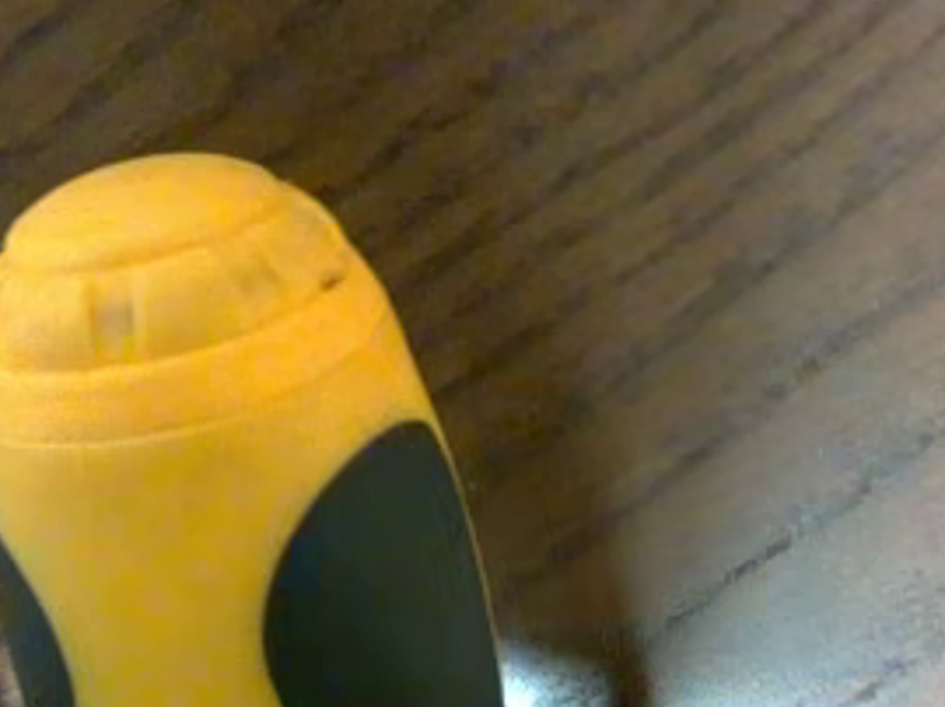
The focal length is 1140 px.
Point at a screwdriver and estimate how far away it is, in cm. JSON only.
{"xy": [229, 540], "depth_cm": 6.3}
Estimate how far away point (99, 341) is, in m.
0.063
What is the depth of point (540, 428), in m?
0.086
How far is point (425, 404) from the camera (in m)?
0.071
